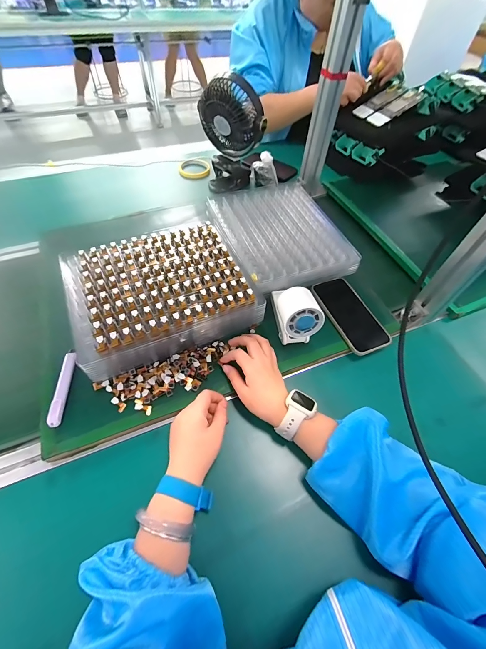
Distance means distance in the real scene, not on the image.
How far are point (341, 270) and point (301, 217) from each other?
0.539 ft

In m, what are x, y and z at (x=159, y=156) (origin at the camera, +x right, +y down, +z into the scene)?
(-0.707, -1.413, 2.405)

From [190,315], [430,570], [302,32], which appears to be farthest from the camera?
[302,32]

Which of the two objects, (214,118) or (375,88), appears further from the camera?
(375,88)

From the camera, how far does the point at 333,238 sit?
1.972 ft

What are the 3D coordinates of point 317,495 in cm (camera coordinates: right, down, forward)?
(9.7, 22.2, 37.1)

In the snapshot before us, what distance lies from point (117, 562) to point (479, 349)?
648mm

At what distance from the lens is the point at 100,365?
435mm

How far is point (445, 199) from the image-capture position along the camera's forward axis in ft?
2.589

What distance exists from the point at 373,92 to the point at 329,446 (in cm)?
101.3

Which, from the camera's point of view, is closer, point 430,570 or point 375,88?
point 430,570

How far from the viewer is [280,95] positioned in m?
0.899

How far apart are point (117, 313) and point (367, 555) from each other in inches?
17.92

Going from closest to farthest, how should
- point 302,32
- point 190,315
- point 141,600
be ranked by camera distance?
point 141,600 < point 190,315 < point 302,32

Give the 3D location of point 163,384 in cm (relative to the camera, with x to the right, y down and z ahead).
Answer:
(-11.9, 9.1, 42.9)

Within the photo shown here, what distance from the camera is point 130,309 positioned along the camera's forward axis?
431 mm

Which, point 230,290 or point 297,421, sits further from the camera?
point 230,290

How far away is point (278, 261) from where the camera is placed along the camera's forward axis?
0.556 metres

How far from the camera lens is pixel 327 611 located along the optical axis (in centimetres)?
26.2

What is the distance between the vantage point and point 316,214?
2.123 feet

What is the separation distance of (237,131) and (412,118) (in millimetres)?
506

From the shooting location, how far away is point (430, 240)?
0.800 m

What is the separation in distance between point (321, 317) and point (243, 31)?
95.2 centimetres
